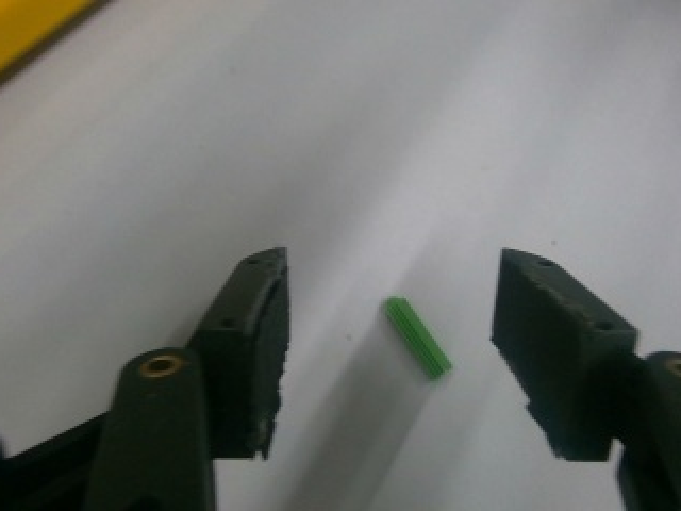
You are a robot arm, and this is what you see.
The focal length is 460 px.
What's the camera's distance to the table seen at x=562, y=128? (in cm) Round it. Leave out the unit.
17
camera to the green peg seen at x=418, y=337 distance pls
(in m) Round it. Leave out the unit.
0.13
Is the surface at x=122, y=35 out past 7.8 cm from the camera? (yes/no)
yes
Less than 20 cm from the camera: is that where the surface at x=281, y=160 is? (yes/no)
yes
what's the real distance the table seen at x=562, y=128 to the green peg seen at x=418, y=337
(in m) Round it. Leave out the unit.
0.10
